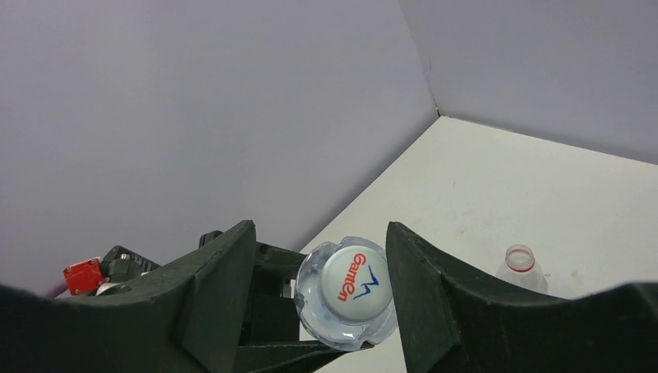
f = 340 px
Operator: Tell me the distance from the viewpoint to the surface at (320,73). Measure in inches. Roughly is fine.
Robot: 28 inches
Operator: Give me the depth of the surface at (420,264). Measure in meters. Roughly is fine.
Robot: 0.10 meters
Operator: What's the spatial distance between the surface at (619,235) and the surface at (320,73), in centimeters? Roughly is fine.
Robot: 60 centimeters
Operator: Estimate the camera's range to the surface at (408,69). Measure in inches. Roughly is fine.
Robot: 33 inches
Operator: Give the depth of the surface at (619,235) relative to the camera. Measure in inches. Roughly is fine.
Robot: 21 inches
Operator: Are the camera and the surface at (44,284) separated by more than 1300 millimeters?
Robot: no
